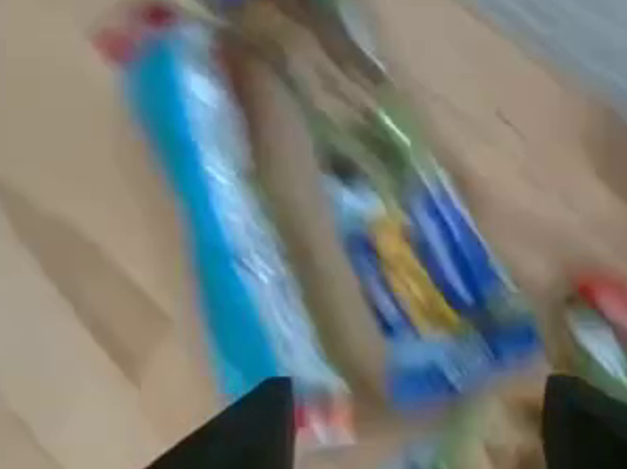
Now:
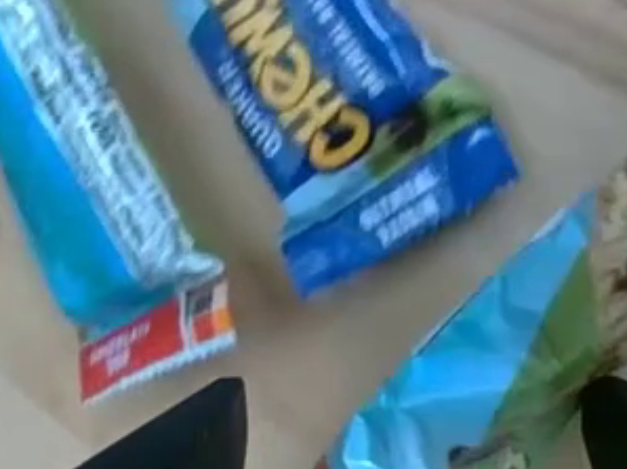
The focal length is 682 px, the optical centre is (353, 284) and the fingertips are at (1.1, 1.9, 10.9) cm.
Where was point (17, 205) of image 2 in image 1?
[209, 323]
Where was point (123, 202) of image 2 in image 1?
[283, 332]
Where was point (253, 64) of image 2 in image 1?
[386, 266]
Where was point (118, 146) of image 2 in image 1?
[287, 296]
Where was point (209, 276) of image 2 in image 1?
[335, 389]
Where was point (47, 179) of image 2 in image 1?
[236, 311]
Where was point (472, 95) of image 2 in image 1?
[521, 304]
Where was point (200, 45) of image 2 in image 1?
[350, 244]
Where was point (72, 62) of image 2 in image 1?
[264, 238]
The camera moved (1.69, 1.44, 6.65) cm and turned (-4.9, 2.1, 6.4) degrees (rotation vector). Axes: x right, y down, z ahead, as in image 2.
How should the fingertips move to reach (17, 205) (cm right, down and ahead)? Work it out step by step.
Match in image 1: (209, 323)
Lens distortion: small
Corrected for the turn = (209, 323) rotated by (4.9, -2.1, -6.4) degrees = (185, 282)
Disparity in x = 185 - 17 = 168 px
Pixels from centre = 185 - 353 = -168 px
Depth = (focal length × move right - pixels from centre × move ahead) / disparity = (682 × 1.69 - (-168) × 6.65) / 168 = (1152.58 - (-1117.2)) / 168 = 2269.78 / 168 = 13.5 cm
Right of the camera = (x - centre x) × depth / focal length = (17 - 353) × 13.5 / 682 = -6.7 cm
Down from the camera = (y - centre y) × depth / focal length = (205 - 284) × 13.5 / 682 = -1.6 cm
From the fingertips = (right, down, depth) - fingertips = (-6.7, -1.6, 13.5) - (1.1, 1.9, 10.9) = (-7.8, -3.5, 2.6) cm
Between the fingers? no
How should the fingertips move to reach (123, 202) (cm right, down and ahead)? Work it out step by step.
Match in image 1: (283, 332)
Lens distortion: small
Corrected for the turn = (283, 332) rotated by (4.9, -2.1, -6.4) degrees = (260, 283)
Disparity in x = 260 - 123 = 137 px
Pixels from centre = 260 - 353 = -93 px
Depth = (focal length × move right - pixels from centre × move ahead) / disparity = (682 × 1.69 - (-93) × 6.65) / 137 = (1152.58 - (-618.45)) / 137 = 1771.03 / 137 = 12.9 cm
Right of the camera = (x - centre x) × depth / focal length = (123 - 353) × 12.9 / 682 = -4.4 cm
Down from the camera = (y - centre y) × depth / focal length = (202 - 284) × 12.9 / 682 = -1.6 cm
From the fingertips = (right, down, depth) - fingertips = (-4.4, -1.6, 12.9) - (1.1, 1.9, 10.9) = (-5.5, -3.5, 2.0) cm
Between the fingers? no
